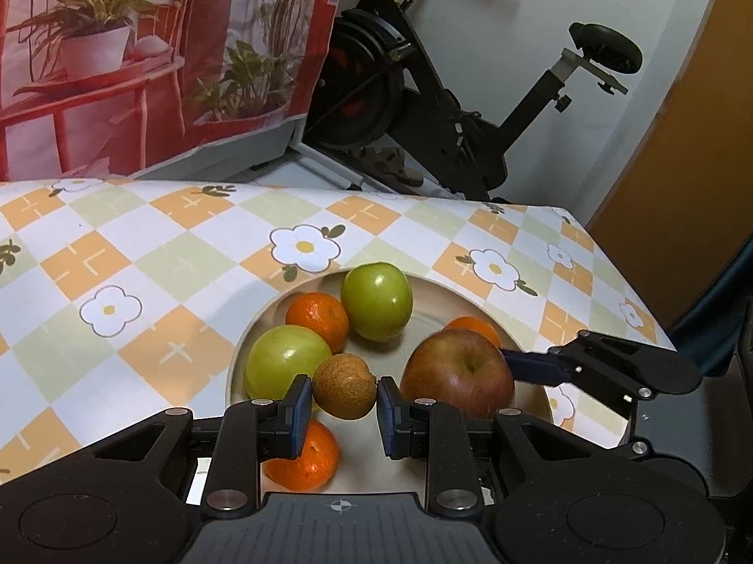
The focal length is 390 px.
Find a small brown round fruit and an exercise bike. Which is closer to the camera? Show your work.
Small brown round fruit: at (342, 381), depth ≈ 14.7 cm
Exercise bike: at (362, 101), depth ≈ 113.9 cm
Depths: 14.7 < 113.9
Answer: small brown round fruit
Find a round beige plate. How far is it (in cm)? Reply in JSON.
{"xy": [365, 470], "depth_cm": 19.5}
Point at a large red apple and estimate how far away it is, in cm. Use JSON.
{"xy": [455, 367], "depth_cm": 18.1}
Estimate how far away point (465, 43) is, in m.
1.090
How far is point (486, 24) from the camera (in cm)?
100.9
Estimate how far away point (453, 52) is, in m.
1.130
